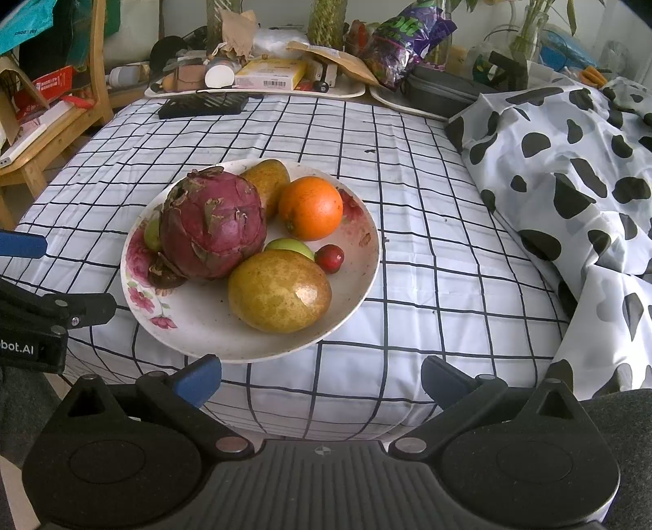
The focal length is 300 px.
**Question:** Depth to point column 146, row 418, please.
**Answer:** approx. 2.9in

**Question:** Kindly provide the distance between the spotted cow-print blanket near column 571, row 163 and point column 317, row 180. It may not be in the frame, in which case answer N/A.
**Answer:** approx. 13.7in

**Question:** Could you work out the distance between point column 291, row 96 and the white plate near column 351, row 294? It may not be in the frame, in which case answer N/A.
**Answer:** approx. 16.1in

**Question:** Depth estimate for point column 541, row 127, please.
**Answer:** approx. 12.3in

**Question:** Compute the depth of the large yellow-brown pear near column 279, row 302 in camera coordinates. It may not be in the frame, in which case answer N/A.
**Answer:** approx. 6.7in

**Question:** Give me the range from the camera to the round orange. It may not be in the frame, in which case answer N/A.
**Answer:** approx. 8.7in

